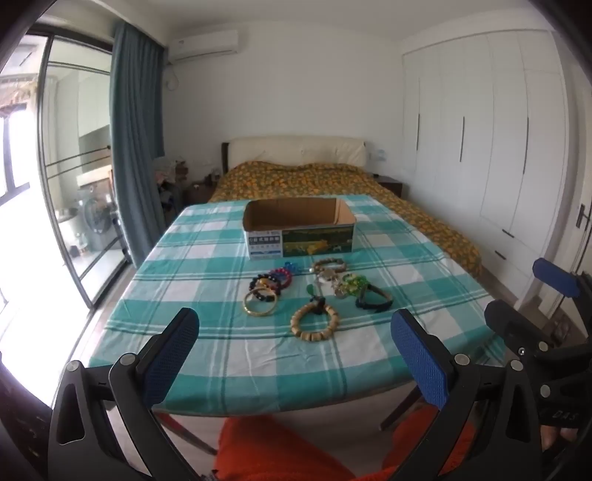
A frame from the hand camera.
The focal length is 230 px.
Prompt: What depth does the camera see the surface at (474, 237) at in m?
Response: 1.73

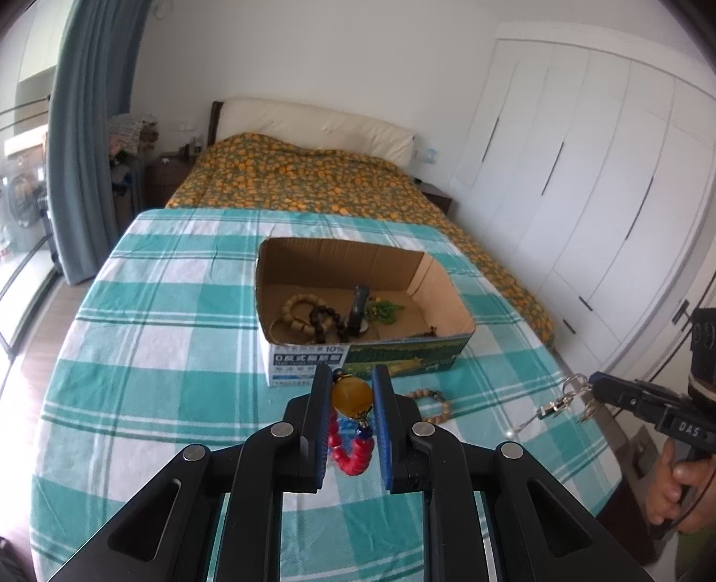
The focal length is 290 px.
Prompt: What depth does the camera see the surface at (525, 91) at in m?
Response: 1.79

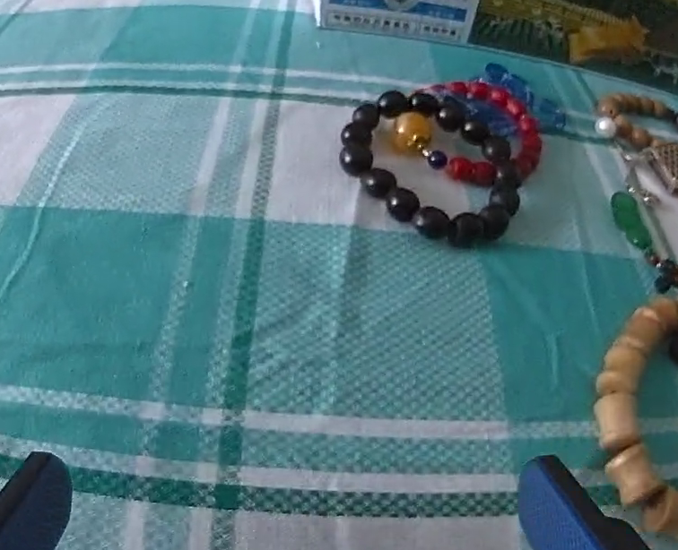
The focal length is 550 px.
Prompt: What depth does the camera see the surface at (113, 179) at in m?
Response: 0.19

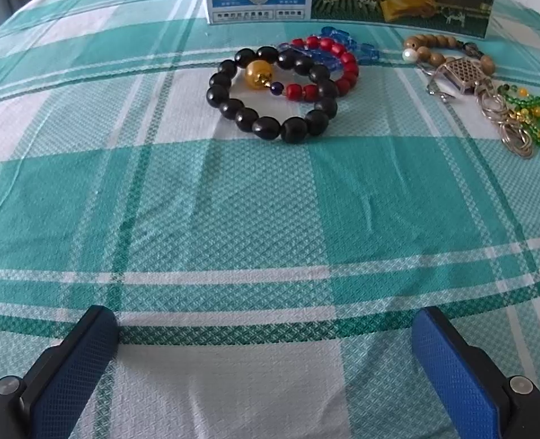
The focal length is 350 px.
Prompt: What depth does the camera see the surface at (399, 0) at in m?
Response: 0.24

